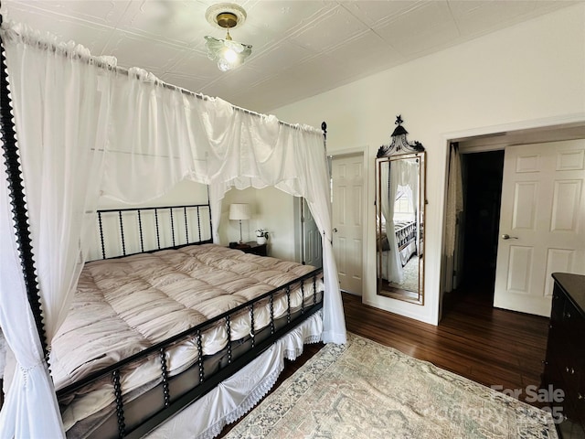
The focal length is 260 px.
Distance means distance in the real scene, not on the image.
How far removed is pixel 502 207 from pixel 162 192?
12.1 feet

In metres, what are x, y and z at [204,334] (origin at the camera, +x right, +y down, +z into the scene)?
(-0.53, 0.68, 1.52)

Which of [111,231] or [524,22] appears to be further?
[111,231]

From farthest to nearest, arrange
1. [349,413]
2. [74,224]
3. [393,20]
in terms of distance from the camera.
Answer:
[393,20], [349,413], [74,224]

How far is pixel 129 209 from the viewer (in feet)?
10.9

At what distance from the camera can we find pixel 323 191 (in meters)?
2.35

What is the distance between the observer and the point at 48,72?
96 centimetres

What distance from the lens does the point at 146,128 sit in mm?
1297

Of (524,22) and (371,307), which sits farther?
(371,307)

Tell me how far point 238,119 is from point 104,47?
62.9 inches

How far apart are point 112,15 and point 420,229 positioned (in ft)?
10.8

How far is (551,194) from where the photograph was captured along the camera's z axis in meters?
2.79

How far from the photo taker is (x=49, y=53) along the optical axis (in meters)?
0.96

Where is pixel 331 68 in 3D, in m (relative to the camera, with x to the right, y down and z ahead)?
(0.42, -1.64, 2.76)

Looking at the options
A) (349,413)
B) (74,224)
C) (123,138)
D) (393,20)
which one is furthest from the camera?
(393,20)

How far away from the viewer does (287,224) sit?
13.8 ft

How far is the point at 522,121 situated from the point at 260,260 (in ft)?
9.09

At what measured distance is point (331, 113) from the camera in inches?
133

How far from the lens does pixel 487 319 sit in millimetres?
2898

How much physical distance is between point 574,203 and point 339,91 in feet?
9.30

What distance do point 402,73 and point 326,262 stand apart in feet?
7.21

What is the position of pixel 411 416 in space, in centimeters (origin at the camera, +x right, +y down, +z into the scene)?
(79, 130, 168)
